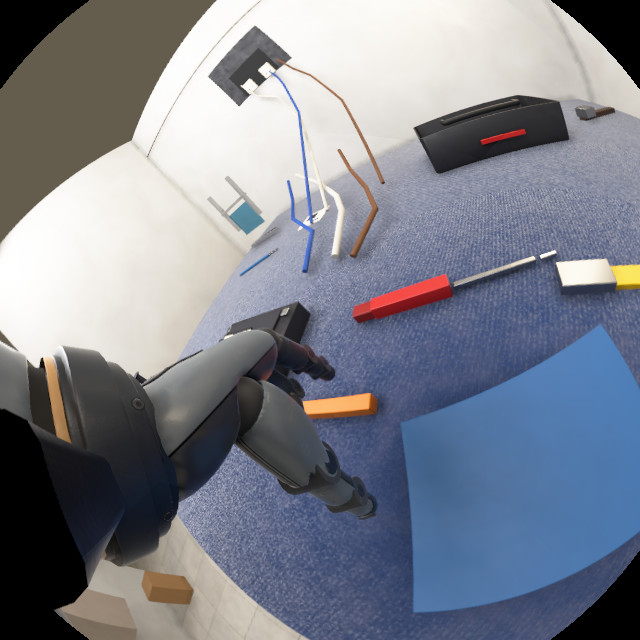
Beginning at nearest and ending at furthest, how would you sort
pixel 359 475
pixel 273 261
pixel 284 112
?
pixel 359 475 → pixel 273 261 → pixel 284 112

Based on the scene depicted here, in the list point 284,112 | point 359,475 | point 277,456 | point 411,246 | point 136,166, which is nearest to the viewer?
point 277,456

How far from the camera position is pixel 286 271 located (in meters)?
0.785

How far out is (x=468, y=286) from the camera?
302 mm

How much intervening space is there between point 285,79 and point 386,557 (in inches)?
73.21

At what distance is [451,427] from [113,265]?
2019 mm

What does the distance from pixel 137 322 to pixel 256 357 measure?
71.41 inches

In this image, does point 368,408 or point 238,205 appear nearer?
point 368,408

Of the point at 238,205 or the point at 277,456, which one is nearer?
the point at 277,456

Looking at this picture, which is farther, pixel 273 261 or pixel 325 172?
pixel 325 172

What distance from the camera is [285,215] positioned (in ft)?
5.070

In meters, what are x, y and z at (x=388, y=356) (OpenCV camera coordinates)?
(0.097, 0.052, 0.324)

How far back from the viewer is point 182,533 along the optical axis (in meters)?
1.096

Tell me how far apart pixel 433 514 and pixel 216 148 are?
2103mm

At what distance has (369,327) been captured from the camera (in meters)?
0.384

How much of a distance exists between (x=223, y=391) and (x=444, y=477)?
0.175 metres

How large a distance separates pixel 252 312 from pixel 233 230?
5.356ft

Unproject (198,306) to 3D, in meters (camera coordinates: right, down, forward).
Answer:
(-1.007, -0.112, 1.793)

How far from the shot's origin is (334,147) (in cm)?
123.0

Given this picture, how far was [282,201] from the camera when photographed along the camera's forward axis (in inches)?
65.59

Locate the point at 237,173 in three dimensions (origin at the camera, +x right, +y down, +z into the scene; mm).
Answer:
(-641, -1138, 1527)

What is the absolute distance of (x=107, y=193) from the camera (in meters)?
1.178

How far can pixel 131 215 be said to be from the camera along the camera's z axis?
1368 millimetres
